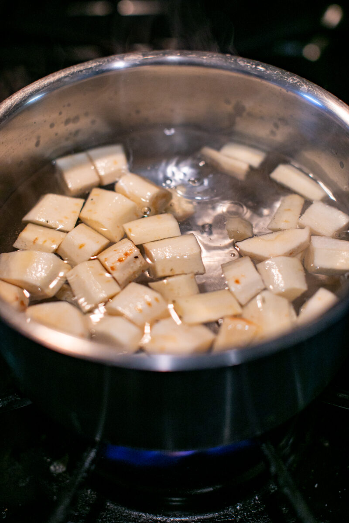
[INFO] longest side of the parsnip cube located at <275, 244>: 3.7 centimeters
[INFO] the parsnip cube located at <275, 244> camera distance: 33.4 centimeters
